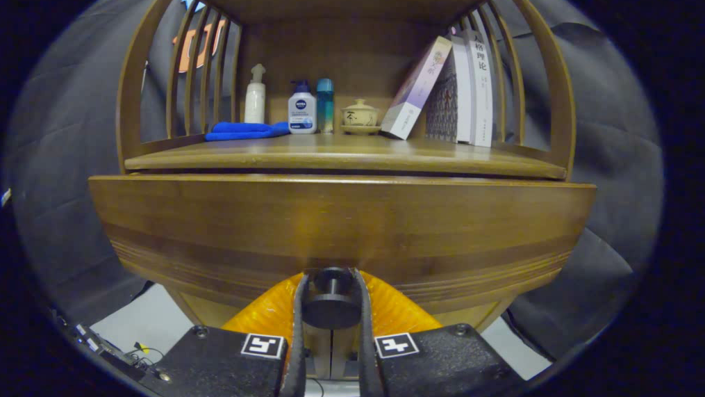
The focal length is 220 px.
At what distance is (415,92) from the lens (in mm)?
308

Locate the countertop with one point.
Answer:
[343, 156]

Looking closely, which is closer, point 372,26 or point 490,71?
point 490,71

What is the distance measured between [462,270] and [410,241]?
2.57 inches

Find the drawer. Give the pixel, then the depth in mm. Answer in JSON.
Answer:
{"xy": [339, 230], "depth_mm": 151}

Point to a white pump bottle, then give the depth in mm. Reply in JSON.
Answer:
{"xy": [302, 110], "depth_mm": 430}

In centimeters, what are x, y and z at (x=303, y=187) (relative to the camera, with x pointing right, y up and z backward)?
(-3.2, 0.8, -14.2)

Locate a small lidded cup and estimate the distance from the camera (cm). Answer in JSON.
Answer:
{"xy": [360, 115], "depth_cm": 40.5}

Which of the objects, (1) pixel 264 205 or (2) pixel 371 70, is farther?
(2) pixel 371 70

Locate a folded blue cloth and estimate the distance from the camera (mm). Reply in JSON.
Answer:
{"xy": [246, 131], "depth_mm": 346}

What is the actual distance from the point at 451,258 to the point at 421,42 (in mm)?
554

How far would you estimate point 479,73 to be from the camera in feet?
0.923

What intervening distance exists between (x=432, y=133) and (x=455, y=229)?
0.363 m

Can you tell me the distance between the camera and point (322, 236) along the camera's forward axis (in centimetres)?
15.3

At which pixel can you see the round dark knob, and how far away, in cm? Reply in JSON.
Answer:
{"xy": [331, 303], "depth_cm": 11.0}

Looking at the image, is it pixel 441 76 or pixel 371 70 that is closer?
pixel 441 76

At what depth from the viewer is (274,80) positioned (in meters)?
0.435

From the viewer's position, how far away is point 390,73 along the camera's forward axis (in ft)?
1.433

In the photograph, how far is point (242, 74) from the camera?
1.373ft

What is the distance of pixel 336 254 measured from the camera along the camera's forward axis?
0.157 m

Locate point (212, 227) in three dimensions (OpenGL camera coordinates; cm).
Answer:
(-10.9, -2.7, -15.1)

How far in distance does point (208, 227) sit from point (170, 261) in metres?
0.085

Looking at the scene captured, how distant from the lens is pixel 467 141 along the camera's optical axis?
1.124ft
